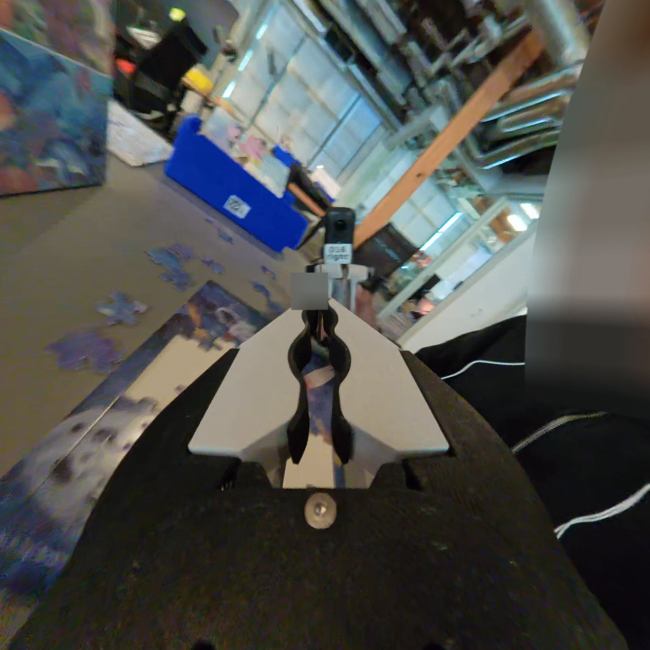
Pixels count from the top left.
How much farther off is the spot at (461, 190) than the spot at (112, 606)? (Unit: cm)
473.9 centimetres
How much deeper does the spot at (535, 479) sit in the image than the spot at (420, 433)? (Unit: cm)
19.0 centimetres
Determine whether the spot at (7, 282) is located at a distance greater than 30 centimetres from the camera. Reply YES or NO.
NO
